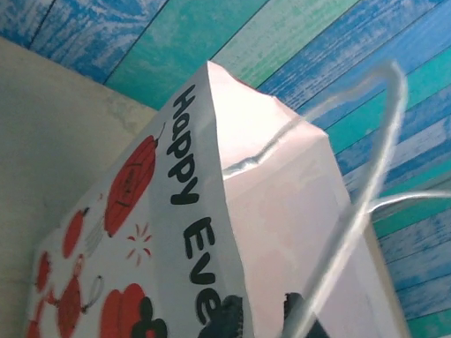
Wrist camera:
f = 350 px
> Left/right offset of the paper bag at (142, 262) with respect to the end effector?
Roughly 6 cm to the left for the paper bag.
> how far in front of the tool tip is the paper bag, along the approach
Roughly 6 cm ahead of the tips.
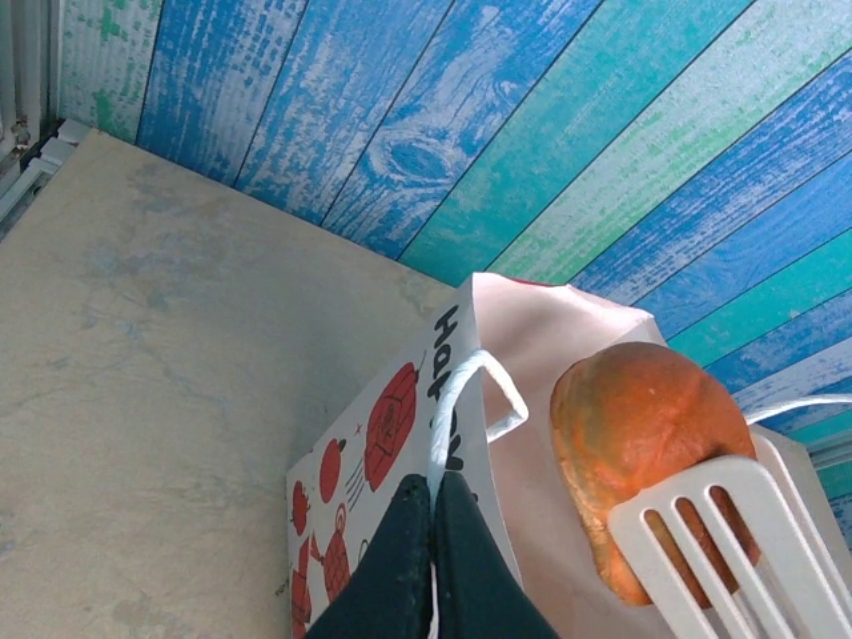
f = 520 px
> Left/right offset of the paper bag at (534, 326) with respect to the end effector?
Roughly 5 cm to the right for the paper bag.
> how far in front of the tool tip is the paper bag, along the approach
Roughly 15 cm ahead of the tips.
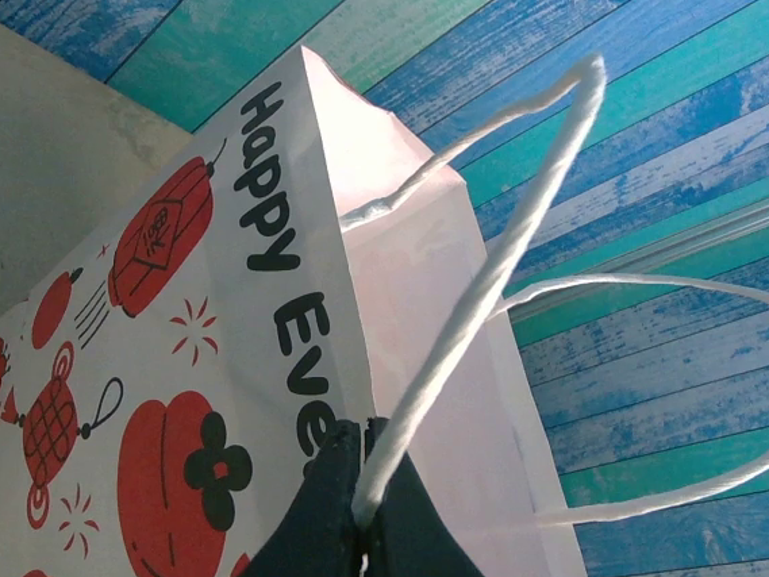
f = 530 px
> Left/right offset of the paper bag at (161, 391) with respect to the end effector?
Roughly 6 cm to the left for the paper bag.
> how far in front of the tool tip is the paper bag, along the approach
Roughly 5 cm ahead of the tips.
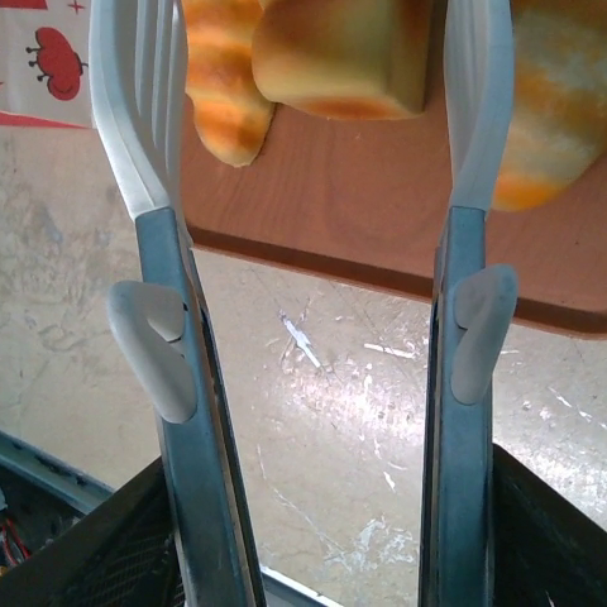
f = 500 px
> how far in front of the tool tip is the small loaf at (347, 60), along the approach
Roughly 11 cm ahead of the tips.
